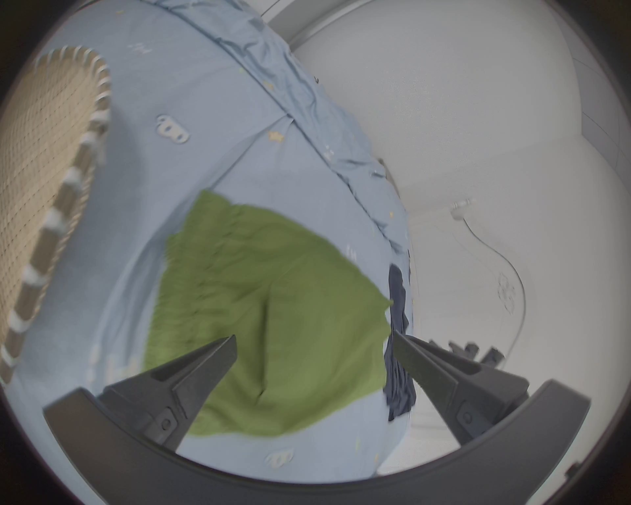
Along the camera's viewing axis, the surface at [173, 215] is 0.13 m out.
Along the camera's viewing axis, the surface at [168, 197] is 0.13 m out.
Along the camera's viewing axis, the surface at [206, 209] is 0.10 m out.
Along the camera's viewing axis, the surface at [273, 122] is 0.29 m out.
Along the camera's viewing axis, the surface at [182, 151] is 0.15 m out.
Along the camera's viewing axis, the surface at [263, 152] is 0.25 m out.
